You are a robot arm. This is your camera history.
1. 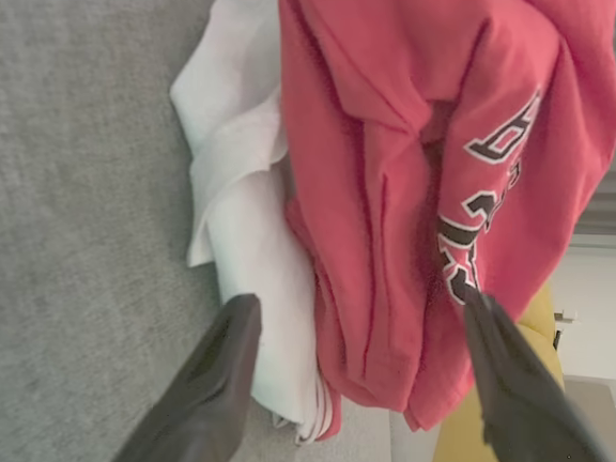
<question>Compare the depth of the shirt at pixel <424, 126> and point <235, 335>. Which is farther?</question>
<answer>The shirt at pixel <424, 126> is deeper.</answer>
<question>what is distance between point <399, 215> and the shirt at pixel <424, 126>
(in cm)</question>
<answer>approx 2.4 cm</answer>
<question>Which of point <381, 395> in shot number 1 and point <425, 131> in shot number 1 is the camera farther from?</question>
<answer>Point <381, 395> in shot number 1, by depth.</answer>
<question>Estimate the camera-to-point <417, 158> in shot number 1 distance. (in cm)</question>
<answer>Close to 13.7 cm.</answer>
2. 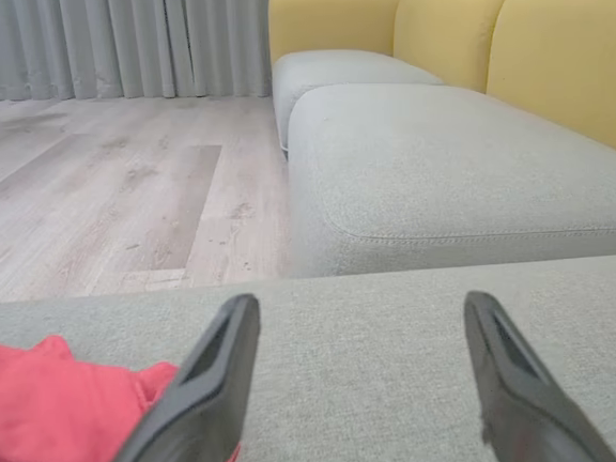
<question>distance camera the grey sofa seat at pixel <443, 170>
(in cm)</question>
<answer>The camera is 69.0 cm from the grey sofa seat at pixel <443, 170>.</answer>
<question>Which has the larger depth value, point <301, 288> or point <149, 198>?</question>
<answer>The farther one is point <149, 198>.</answer>
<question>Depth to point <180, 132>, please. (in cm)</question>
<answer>Approximately 254.8 cm.</answer>
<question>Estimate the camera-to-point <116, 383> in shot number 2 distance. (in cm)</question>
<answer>About 21.5 cm from the camera.</answer>
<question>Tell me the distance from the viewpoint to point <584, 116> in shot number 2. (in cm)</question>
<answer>Depth: 104.8 cm.</answer>
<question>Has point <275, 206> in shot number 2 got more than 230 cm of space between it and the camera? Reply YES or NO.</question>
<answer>NO</answer>
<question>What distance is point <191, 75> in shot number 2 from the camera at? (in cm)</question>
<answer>Around 347.9 cm.</answer>
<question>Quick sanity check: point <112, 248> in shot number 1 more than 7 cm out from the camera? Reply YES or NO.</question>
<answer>YES</answer>
